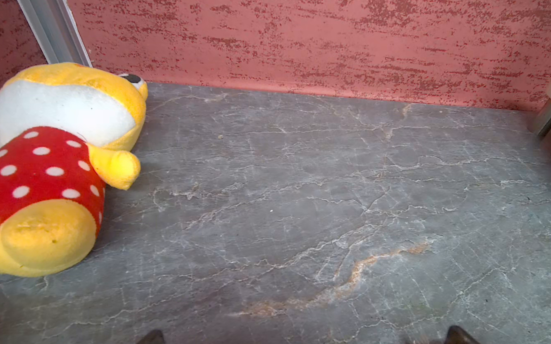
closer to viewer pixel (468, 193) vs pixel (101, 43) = pixel (468, 193)
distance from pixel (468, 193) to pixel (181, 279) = 289 mm
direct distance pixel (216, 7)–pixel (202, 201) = 256 mm
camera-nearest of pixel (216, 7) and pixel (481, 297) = pixel (481, 297)
